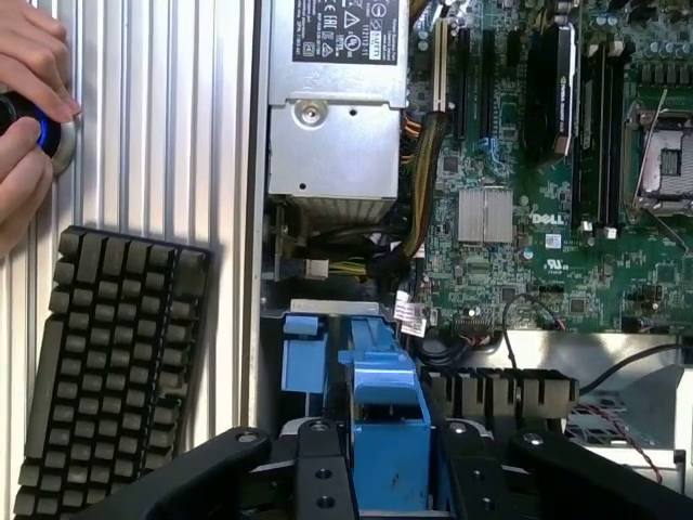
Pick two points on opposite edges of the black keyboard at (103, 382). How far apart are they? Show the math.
Physical size ≈ 12.1 cm
Opposite edges: (38, 371), (185, 396)
Apparent size = sqrt((185 - 38)^2 + (396 - 371)^2) = 149 px
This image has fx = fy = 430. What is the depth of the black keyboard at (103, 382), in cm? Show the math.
Distance from the camera = focal length * physical size / apparent size = 430 * 12.1 / 149 = 34.9 cm
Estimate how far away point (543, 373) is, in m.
0.30
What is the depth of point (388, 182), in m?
0.21
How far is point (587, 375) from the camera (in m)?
0.36
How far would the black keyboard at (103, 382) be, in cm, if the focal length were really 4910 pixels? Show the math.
Distance from the camera = focal length * physical size / apparent size = 4910 * 12.1 / 149 = 398.7 cm
